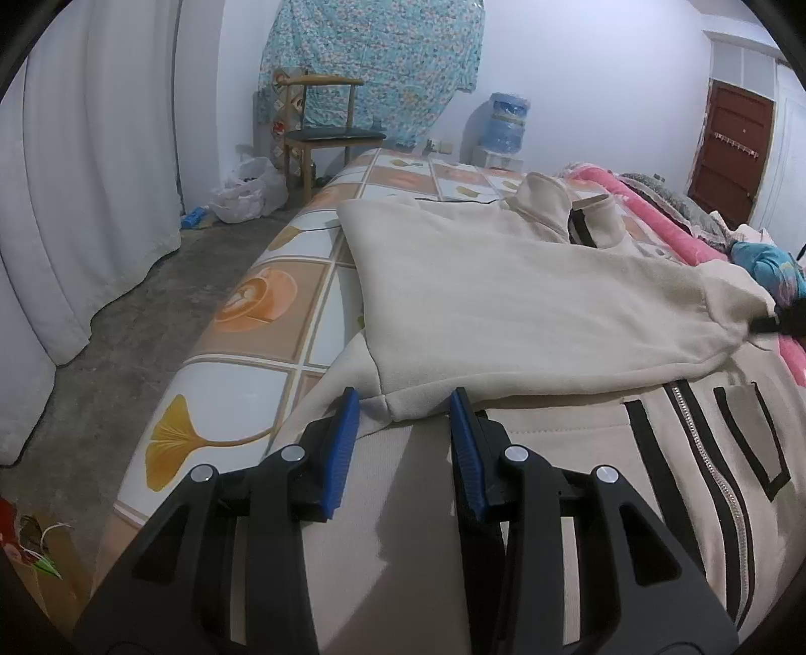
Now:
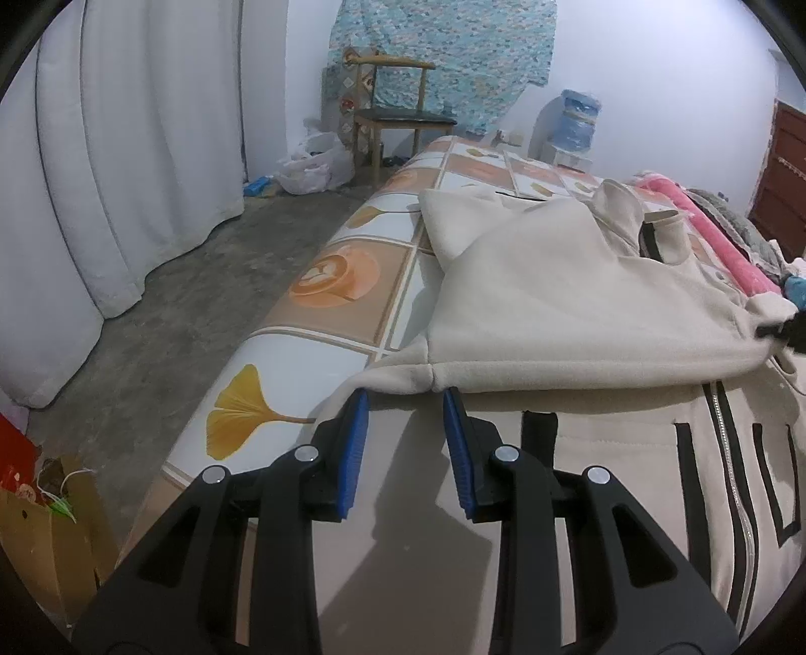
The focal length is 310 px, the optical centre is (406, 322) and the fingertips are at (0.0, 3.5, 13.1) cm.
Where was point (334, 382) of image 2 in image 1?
[256, 403]
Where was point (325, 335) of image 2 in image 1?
[247, 358]
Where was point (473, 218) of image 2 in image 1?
[390, 227]
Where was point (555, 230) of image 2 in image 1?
[478, 229]
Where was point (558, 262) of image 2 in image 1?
[484, 261]
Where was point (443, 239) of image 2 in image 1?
[361, 251]
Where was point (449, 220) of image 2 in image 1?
[366, 231]
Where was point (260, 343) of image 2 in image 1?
[188, 373]
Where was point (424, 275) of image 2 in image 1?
[342, 289]
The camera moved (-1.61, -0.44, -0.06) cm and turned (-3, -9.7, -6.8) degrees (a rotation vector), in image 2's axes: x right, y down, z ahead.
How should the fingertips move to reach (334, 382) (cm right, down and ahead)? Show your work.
In image 1: (256, 403)
Lens distortion: too large to triangulate
Depth by eye: about 13.6 cm
Right of the camera: about -3.3 cm
Down from the camera: about 2.7 cm
Offset = (right, down, depth) - fingertips = (-3.3, 2.7, 13.6) - (0.0, 3.5, 13.1) = (-3.3, -0.8, 0.5) cm
Would the fingertips close on that exact spot? maybe
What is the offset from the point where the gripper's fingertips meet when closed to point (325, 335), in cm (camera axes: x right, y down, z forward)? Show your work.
In image 1: (247, 358)
Lens distortion: too large to triangulate
Depth by eye: about 15.6 cm
Right of the camera = (x - centre x) * depth / focal length = (325 - 406) * 15.6 / 310 = -4.1 cm
Down from the camera = (y - centre y) * depth / focal length = (335 - 322) * 15.6 / 310 = 0.7 cm
Offset = (right, down, depth) - fingertips = (-4.1, 0.7, 15.6) - (0.0, 3.5, 13.1) = (-4.1, -2.8, 2.5) cm
Would the fingertips close on that exact spot? no
